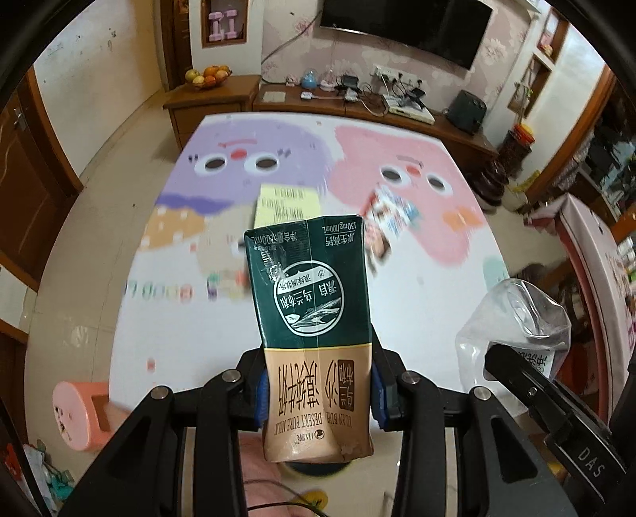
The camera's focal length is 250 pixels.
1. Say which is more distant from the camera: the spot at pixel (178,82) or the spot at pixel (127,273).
the spot at pixel (178,82)
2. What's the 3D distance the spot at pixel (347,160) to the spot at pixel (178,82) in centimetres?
My estimate is 304.9 cm.
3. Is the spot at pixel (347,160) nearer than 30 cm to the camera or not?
no
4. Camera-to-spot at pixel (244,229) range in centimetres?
Somewhere near 33.7 cm.
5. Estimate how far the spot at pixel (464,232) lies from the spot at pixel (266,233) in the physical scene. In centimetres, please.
It's about 42.8 cm.
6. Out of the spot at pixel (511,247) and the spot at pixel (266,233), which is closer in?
Should be the spot at pixel (266,233).
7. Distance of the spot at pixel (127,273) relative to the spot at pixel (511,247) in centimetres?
Just about 235.9 cm.
